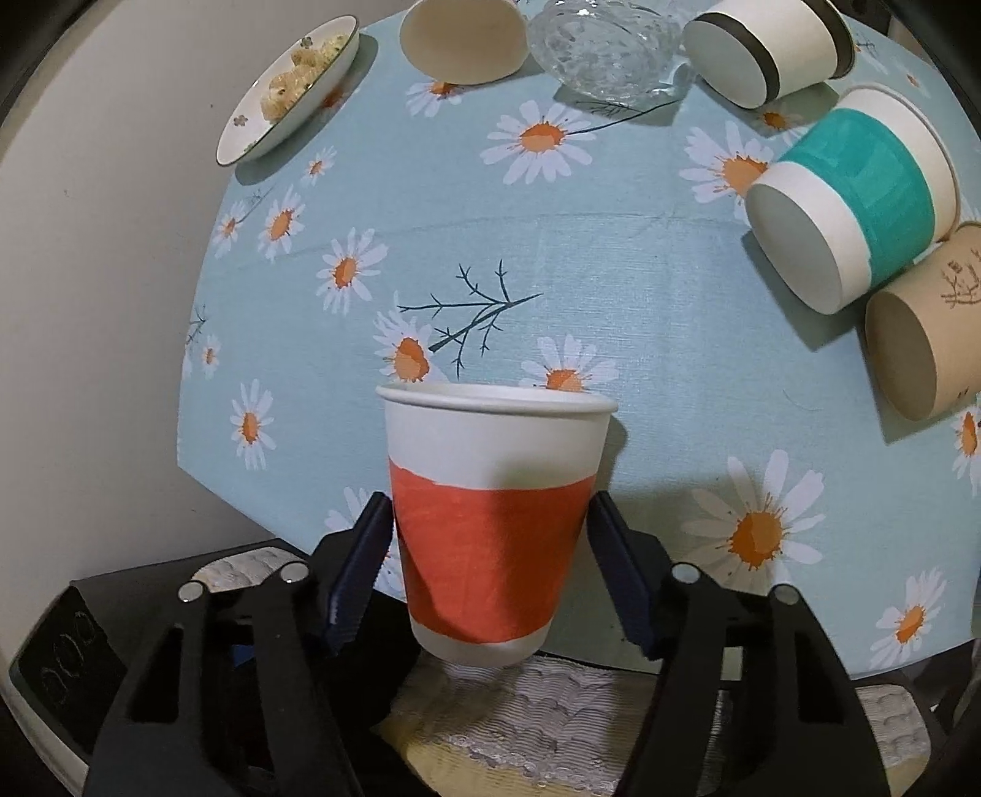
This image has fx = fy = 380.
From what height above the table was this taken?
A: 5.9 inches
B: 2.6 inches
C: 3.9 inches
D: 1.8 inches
A
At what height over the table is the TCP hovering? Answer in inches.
1.1 inches
